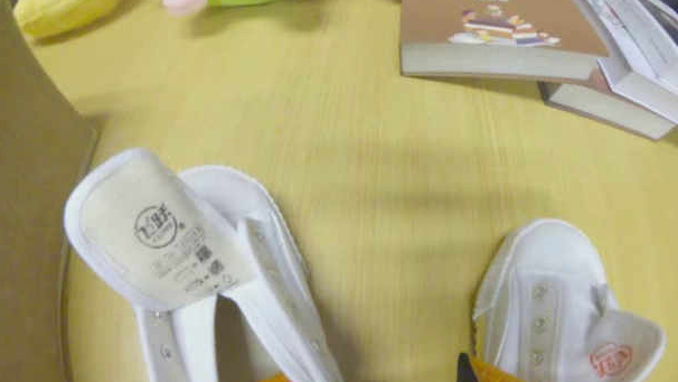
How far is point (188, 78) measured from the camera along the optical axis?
0.258m

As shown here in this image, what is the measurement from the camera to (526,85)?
0.955ft

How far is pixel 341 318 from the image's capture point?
0.638ft

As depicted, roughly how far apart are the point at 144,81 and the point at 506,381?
0.318m

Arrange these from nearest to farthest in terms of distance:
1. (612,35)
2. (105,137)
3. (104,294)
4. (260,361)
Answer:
1. (260,361)
2. (104,294)
3. (105,137)
4. (612,35)

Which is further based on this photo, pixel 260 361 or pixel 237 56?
pixel 237 56

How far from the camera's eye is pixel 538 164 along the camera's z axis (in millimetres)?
255

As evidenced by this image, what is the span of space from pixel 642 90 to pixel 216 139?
36.5 cm

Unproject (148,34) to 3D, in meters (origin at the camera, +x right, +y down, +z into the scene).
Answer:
(-0.183, -0.167, 0.276)

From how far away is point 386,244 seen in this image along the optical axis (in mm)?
215

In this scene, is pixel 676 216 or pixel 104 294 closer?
pixel 104 294

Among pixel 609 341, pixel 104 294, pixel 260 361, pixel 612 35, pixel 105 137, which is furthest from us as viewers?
pixel 612 35

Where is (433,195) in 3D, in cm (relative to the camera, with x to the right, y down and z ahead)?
(6.1, 0.3, 23.3)

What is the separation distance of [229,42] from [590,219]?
0.338 m

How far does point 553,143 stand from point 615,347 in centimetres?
21.3

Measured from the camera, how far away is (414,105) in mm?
264

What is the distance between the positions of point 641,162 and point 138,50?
48.9 cm

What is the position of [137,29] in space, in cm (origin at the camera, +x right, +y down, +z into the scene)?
(-20.1, -17.8, 27.9)

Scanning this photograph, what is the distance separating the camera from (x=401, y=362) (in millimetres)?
186

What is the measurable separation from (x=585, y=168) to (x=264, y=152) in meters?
0.255

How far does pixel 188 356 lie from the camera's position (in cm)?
11.9

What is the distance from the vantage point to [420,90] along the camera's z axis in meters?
0.272

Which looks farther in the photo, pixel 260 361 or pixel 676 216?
pixel 676 216
